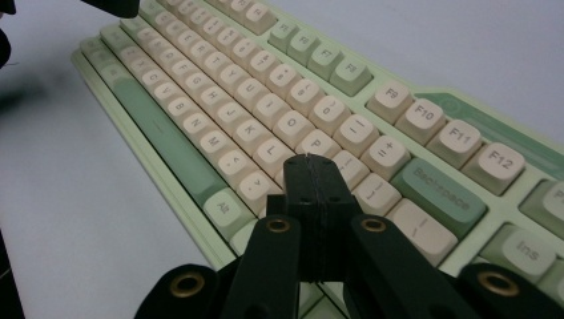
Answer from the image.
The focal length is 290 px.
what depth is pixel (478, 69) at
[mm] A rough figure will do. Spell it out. one hundred ninety-four millimetres
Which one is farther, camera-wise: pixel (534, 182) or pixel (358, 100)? pixel (358, 100)
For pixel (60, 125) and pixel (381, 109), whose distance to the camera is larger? pixel (60, 125)
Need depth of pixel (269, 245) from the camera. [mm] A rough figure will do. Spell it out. sixty-three millimetres
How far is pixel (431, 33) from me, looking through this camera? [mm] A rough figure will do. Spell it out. two hundred sixteen millimetres
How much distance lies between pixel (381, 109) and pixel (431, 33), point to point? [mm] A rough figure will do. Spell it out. one hundred twelve millimetres
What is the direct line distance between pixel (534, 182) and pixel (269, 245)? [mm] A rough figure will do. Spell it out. one hundred thirty millimetres
